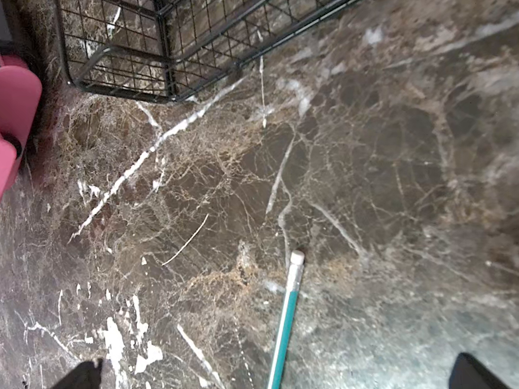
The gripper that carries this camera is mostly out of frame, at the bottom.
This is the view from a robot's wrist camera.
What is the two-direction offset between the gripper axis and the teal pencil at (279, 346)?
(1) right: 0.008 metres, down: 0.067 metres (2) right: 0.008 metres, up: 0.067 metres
1
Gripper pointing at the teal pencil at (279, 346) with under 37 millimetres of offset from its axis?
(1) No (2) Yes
1
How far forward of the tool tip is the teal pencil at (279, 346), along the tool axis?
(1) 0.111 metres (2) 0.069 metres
2
